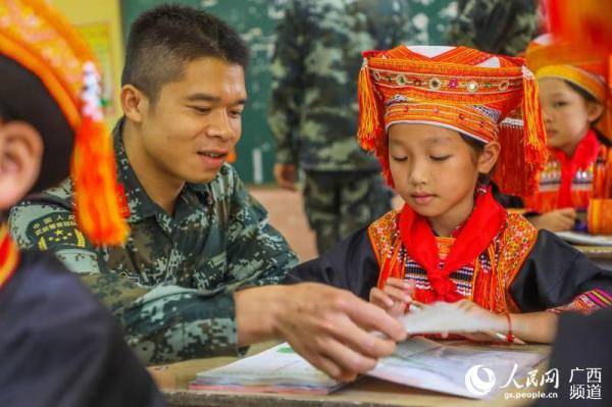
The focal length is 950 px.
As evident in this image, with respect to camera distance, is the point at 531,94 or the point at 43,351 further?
the point at 531,94

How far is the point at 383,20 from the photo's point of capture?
171 inches

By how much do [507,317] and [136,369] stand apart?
0.94 meters

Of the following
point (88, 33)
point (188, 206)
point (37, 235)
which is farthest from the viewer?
point (88, 33)

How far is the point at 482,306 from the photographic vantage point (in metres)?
2.02

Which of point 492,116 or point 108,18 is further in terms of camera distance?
point 108,18

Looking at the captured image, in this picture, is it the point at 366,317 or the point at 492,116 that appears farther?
the point at 492,116

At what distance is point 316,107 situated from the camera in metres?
4.42

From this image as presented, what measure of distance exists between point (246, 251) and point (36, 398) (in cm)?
143

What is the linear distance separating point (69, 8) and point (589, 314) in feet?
17.6

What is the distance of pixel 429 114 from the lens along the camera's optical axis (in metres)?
2.07

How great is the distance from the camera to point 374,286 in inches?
85.7

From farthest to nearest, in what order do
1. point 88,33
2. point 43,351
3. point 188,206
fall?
1. point 88,33
2. point 188,206
3. point 43,351

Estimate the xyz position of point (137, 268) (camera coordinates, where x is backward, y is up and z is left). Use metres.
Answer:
(-2.21, -0.15, 0.39)

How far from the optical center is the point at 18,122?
1.14 metres

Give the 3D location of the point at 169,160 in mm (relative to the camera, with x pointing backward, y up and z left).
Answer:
(-2236, 101, 320)

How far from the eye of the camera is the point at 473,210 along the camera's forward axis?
2117 mm

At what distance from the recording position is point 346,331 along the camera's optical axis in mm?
1446

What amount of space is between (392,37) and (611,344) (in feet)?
11.5

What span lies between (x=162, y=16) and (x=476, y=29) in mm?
2063

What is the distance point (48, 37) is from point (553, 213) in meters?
2.39

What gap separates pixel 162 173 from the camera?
229cm

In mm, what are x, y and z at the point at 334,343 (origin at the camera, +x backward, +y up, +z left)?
(-1453, -213, -43)
